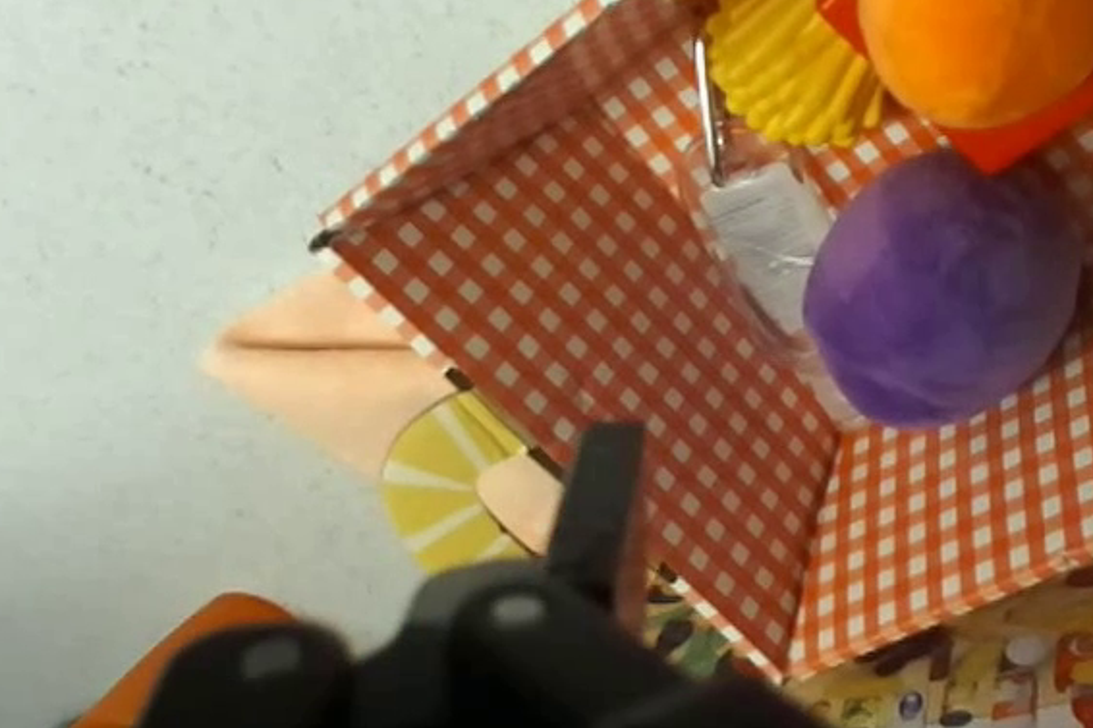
Q: Determine whether the purple toy must move left or right to become horizontally centred in the image. Answer in JSON.
A: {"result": "left"}
Q: is the purple toy more than 5 cm across
Answer in JSON.
A: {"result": true}
